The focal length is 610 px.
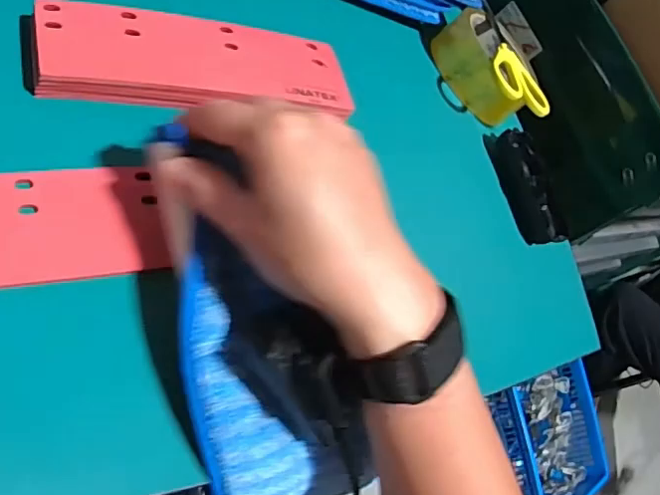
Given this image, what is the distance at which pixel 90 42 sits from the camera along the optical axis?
0.33m

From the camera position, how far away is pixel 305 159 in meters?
0.24

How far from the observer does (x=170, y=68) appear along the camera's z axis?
1.169 ft

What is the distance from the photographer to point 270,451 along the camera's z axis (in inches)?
11.56

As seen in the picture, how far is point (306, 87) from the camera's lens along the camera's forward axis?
41.7cm

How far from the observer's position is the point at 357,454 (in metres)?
0.32

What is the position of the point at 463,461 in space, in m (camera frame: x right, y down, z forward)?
(0.066, 0.094, 0.264)

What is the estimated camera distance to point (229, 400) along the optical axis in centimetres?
28.1

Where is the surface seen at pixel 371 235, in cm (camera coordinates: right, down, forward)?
(1.7, -0.5, 24.9)

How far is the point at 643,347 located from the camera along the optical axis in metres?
1.34

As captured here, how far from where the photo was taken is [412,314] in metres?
0.25

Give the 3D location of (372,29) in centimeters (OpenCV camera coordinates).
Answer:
(5.1, -20.5, 56.2)
